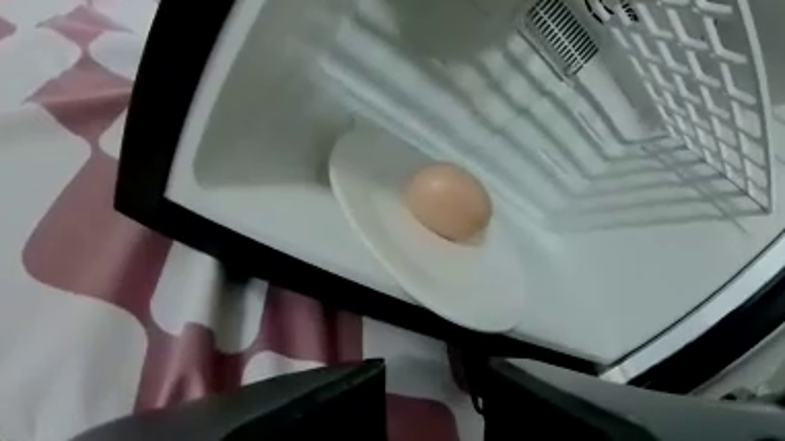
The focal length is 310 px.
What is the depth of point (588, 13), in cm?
25.1
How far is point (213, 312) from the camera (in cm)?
11.1
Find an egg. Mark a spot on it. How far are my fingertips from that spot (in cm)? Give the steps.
Where the fingertips would meet: at (457, 357), depth: about 11.0 cm
Egg: at (448, 200), depth: about 16.6 cm
Forward = object depth - fingertip depth = 16.6 - 11.0 = 5.6 cm
Right of the fingertips: about -0.2 cm
Down from the fingertips: about -6.0 cm
Straight-line distance = sqrt(forward^2 + right^2 + down^2) = sqrt(5.6^2 + (-0.2)^2 + (-6.0)^2) = 8.2 cm
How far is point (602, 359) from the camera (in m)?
0.265
